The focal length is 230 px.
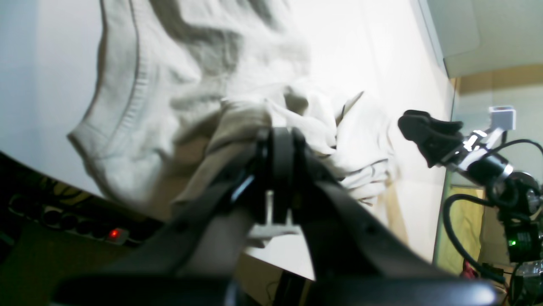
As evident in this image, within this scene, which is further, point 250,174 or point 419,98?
point 419,98

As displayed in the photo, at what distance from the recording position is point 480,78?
0.870m

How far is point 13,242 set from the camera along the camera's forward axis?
23.63 inches

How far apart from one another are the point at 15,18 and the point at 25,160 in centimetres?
8.7

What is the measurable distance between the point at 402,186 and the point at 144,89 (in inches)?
21.72

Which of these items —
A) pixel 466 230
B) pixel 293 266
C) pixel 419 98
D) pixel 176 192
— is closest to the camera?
pixel 176 192

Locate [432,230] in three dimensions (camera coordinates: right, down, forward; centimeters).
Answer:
(46.5, 22.2, 68.0)

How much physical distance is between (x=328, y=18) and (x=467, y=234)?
1.140 m

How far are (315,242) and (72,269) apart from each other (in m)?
0.913

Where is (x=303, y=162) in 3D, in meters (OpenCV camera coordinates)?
(0.011, 0.003, 0.096)

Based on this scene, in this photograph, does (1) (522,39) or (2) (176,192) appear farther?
(1) (522,39)

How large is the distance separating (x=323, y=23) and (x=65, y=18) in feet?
0.964

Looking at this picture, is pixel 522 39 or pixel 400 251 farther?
pixel 522 39

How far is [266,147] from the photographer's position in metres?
0.105

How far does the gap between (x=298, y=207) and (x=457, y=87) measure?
1073 mm

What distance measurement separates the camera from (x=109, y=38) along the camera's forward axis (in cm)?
16.8

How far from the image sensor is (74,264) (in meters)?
0.681

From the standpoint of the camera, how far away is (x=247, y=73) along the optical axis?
0.763ft

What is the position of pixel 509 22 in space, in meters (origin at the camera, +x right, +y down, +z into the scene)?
(0.629, -0.357, 0.606)

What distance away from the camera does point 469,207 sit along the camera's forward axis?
1.021m

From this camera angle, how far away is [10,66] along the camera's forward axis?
0.445ft

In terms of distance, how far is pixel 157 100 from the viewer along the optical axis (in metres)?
0.189

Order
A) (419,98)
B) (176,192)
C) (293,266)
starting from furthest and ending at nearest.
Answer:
(419,98) > (293,266) > (176,192)
